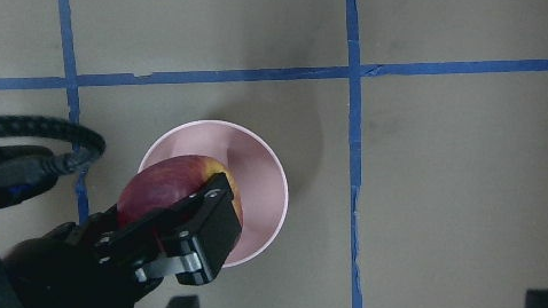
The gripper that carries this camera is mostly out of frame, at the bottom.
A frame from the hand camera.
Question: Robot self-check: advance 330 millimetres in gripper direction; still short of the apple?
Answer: no

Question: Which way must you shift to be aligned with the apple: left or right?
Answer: left

